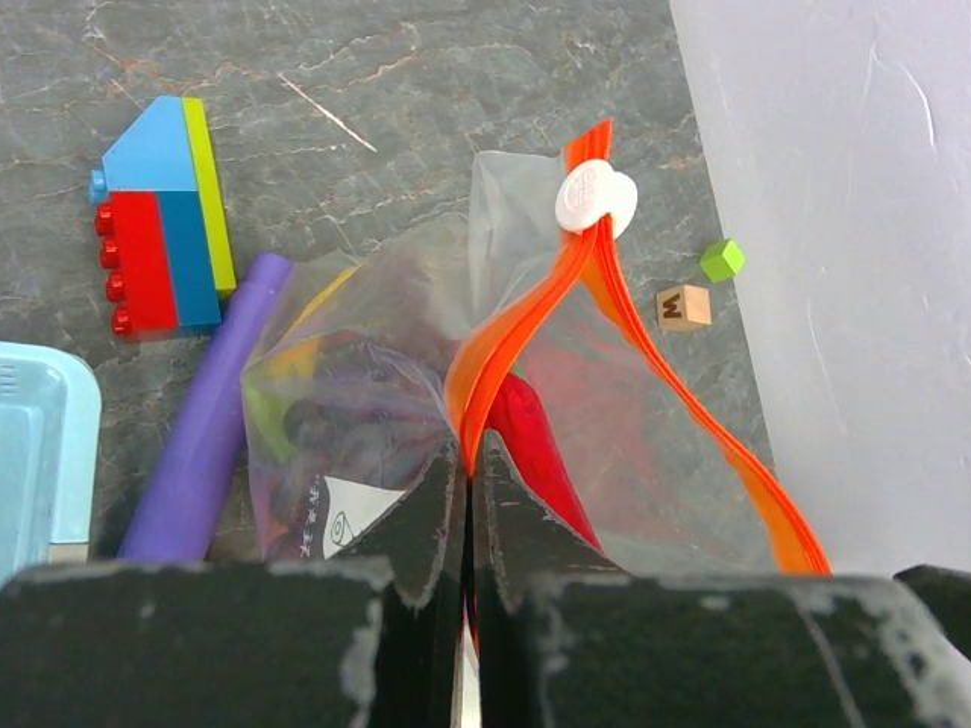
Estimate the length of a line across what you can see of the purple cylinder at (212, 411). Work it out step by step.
Real size ≈ 2.8 cm
Edges: (184, 400), (243, 424)
Apparent size = √((243 − 184)² + (424 − 400)²) = 64 px
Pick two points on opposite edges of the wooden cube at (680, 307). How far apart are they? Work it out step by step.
Real size ≈ 3.9 cm
Edges: (657, 307), (709, 307)
Apparent size = 709 − 657 = 52 px
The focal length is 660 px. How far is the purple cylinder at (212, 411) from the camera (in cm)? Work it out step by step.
Distance from the camera = focal length × real size / apparent size = 660 × 2.8 / 64 = 28.9 cm
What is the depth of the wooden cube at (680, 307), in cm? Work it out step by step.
Distance from the camera = focal length × real size / apparent size = 660 × 3.9 / 52 = 49.5 cm
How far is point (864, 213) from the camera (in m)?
0.544
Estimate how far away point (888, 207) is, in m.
0.529
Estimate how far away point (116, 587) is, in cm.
3.3
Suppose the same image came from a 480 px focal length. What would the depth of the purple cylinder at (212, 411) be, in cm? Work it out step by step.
Distance from the camera = focal length × real size / apparent size = 480 × 2.8 / 64 = 21.0 cm
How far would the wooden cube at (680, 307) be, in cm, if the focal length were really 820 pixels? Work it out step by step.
Distance from the camera = focal length × real size / apparent size = 820 × 3.9 / 52 = 61.5 cm
